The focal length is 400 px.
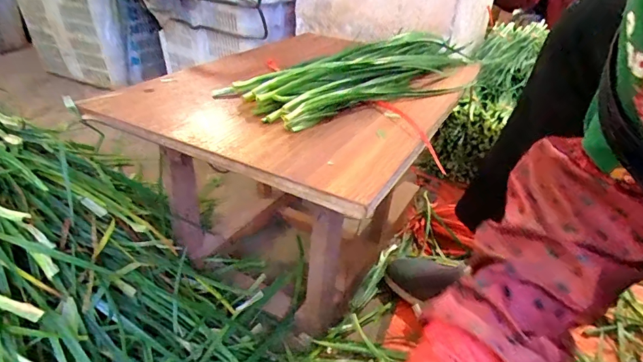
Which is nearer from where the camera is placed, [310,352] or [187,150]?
[187,150]

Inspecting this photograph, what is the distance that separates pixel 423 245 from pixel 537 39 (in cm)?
84.4

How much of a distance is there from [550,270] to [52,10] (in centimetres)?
131.0

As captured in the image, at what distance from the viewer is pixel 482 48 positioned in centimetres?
122.3

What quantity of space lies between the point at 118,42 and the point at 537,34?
1.244 meters

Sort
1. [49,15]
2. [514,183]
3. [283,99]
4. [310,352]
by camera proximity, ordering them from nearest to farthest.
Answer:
[514,183] → [283,99] → [310,352] → [49,15]

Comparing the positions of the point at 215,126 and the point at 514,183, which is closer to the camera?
the point at 514,183

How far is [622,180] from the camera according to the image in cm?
28.8

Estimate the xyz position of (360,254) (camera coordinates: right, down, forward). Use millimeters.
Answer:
(65, 123, 670)

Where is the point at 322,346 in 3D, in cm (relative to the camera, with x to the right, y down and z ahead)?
(0.1, 22.5, 54.8)

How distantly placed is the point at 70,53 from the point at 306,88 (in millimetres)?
1021

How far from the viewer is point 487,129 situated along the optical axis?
2.797ft

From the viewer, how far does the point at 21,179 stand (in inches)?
17.36

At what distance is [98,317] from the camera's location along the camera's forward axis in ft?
1.423

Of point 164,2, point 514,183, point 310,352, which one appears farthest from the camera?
point 164,2

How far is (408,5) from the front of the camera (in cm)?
86.1

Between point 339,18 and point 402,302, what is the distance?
0.650 m

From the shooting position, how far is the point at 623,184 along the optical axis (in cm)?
28.8

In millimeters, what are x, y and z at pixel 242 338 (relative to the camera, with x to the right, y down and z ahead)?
(-105, 210, 539)

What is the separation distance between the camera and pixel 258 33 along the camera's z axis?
3.597 feet

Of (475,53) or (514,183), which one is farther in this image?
(475,53)

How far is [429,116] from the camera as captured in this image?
52.0 cm

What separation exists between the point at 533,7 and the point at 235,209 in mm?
1963
